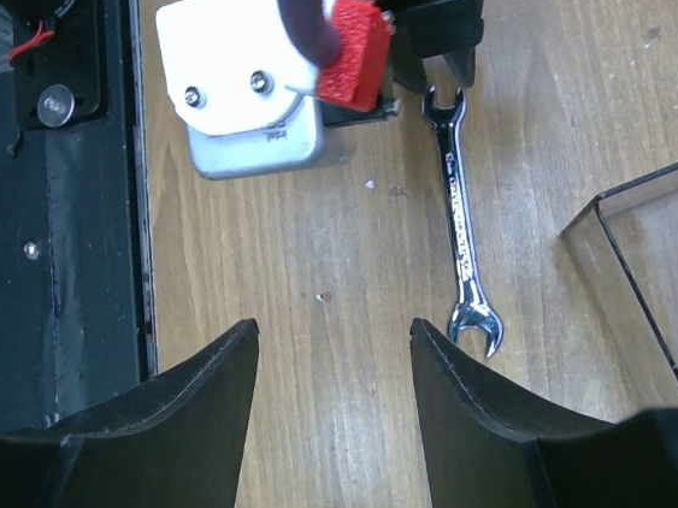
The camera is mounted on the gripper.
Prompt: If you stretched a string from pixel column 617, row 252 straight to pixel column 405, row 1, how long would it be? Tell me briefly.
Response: Somewhere around 11.7cm.

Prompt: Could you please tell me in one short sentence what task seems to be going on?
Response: Two robot grippers seem to be working around a wrench, perhaps to pick it up or hand it over.

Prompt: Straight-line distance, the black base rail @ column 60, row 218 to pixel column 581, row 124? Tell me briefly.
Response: approx 33.2cm

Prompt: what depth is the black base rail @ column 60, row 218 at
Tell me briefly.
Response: Looks like 32.8cm.

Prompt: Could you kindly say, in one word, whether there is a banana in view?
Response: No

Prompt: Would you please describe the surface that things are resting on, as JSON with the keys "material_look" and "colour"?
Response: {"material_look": "wood grain", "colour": "light brown"}

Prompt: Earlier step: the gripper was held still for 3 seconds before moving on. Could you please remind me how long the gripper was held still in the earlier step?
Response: 3 seconds

